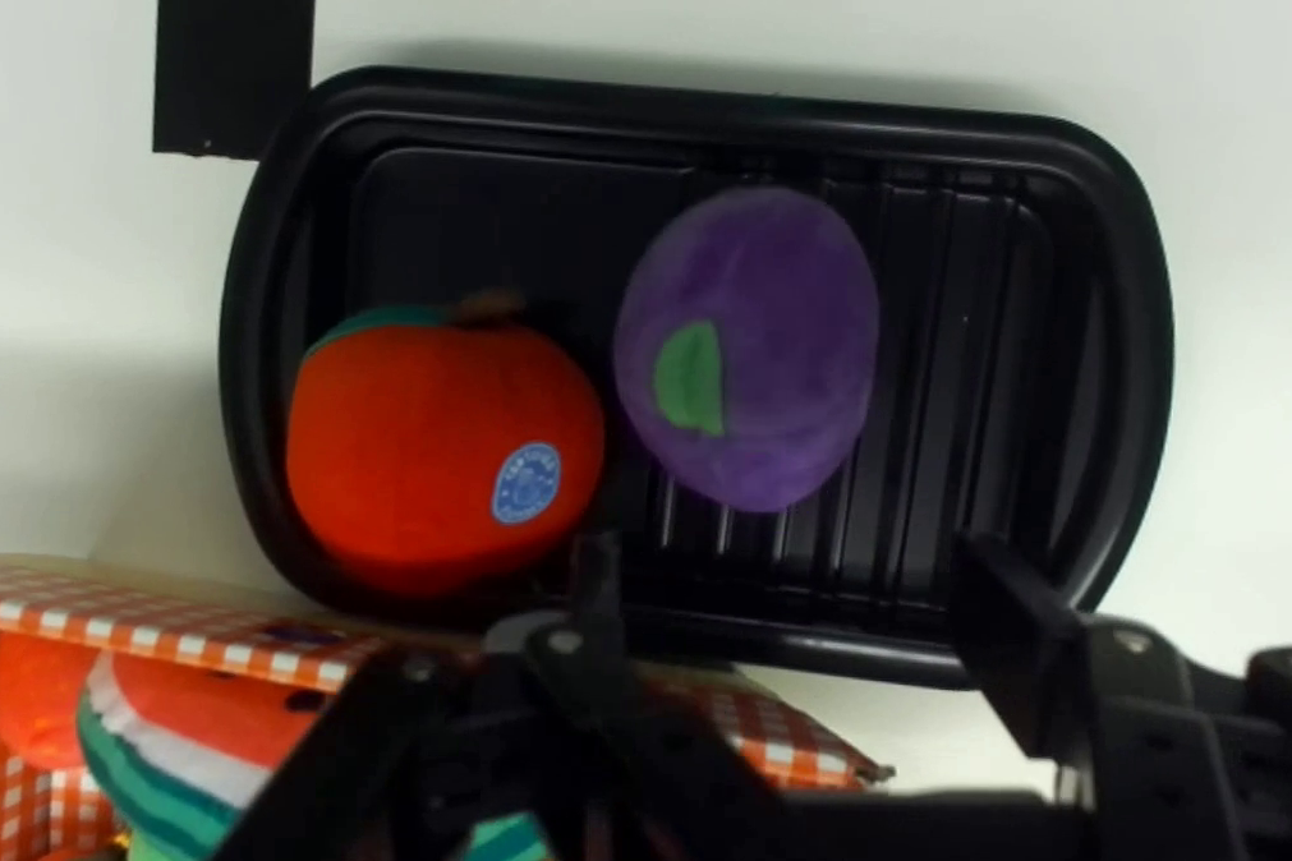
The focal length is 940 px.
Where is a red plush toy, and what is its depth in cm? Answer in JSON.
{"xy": [442, 452], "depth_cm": 22.4}
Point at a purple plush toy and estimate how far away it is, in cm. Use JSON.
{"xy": [749, 344], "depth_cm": 22.2}
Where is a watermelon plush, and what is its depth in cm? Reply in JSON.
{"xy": [194, 728], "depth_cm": 21.4}
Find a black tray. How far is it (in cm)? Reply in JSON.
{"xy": [1140, 318], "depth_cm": 24.1}
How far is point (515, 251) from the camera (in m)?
0.283
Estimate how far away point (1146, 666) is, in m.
0.117
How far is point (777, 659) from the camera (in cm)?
27.3
